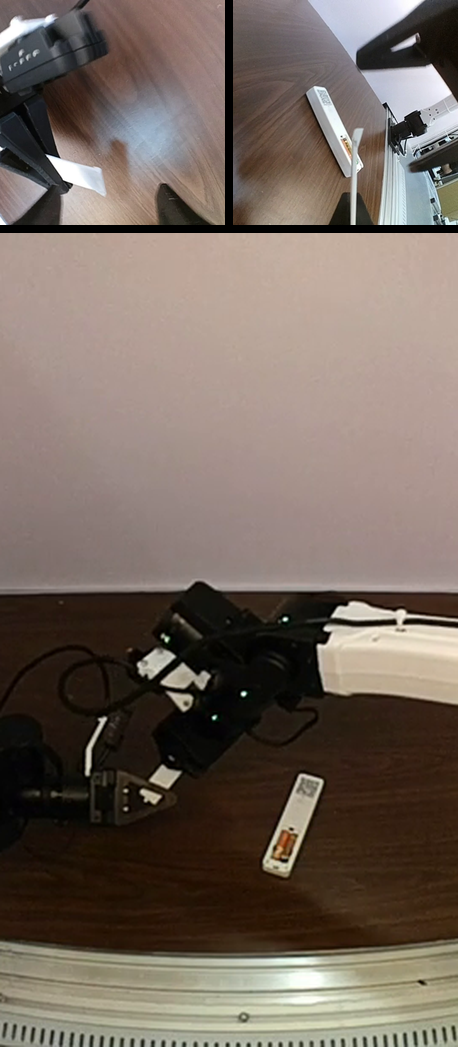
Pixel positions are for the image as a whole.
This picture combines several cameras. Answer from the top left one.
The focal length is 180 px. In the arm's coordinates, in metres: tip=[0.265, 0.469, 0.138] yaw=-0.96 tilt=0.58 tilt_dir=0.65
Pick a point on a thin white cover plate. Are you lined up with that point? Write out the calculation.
Thin white cover plate: at (82, 174)
Where the gripper would land: (112, 159)
Gap right in the image ≈ -0.018 m
Gap up in the image ≈ 0.006 m (as if seen from straight overhead; perspective puts the point's pixel below the landing spot)
Image right, in the arm's axes = (cos(yaw), sin(yaw)) = (cos(-0.96), sin(-0.96)) = (0.574, -0.819)
Image up, in the arm's axes = (-sin(yaw), cos(yaw)) = (0.819, 0.574)
Move = gap right × image right + gap up × image up = -0.018 × (0.574, -0.819) + 0.006 × (0.819, 0.574) = (-0.005, 0.018) m
Target = tip + move = (0.265, 0.469) + (-0.005, 0.018) = (0.260, 0.487) m
Length of the move = √((-0.005)² + 0.018²) = 0.019 m
Lined up (within 0.02 m)? 0.019 < 0.02, so yes
